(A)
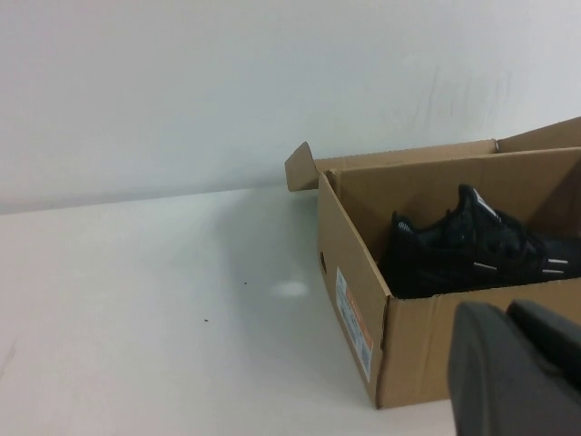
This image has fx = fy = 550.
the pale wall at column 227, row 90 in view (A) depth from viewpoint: 73 cm
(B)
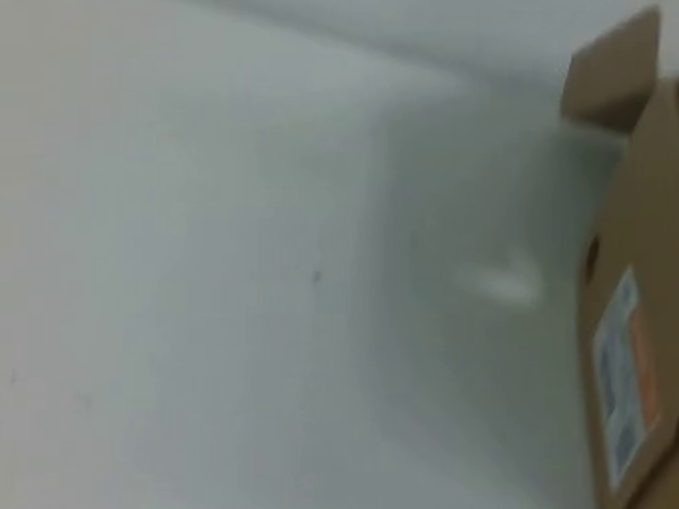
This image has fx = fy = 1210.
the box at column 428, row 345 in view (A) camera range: 43 cm
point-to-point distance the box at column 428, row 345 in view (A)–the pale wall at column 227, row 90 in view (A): 45 cm
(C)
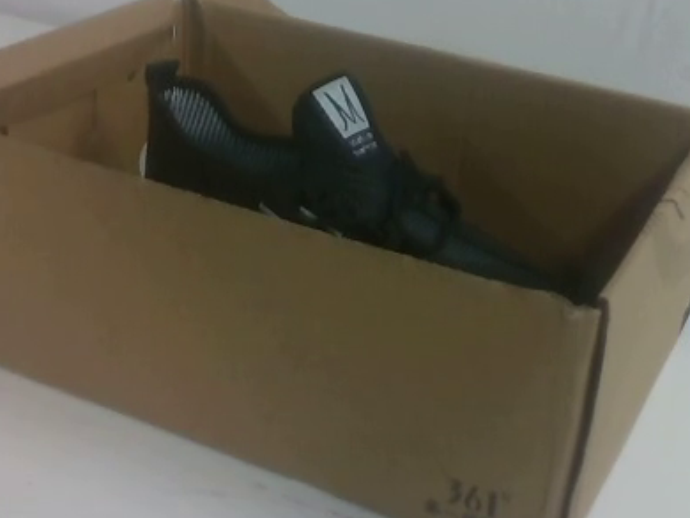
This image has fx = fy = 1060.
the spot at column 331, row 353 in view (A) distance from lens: 52 cm
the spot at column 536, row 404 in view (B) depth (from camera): 54 cm
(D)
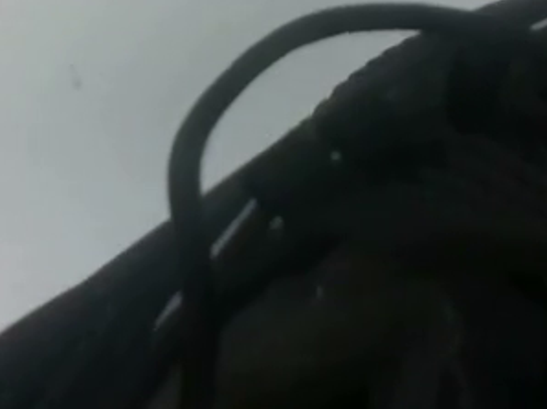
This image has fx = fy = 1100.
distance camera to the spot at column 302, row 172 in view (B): 65 cm
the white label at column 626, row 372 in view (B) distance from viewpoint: 50 cm
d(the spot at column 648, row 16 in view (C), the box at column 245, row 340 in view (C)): 43 cm
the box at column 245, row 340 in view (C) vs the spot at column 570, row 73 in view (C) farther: the spot at column 570, row 73 in view (C)
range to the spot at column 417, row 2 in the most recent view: 38 cm
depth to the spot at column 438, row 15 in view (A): 72 cm
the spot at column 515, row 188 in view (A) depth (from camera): 62 cm
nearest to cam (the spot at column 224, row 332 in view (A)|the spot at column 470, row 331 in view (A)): the spot at column 470, row 331 in view (A)
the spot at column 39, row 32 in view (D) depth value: 36 cm
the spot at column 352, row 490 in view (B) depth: 47 cm
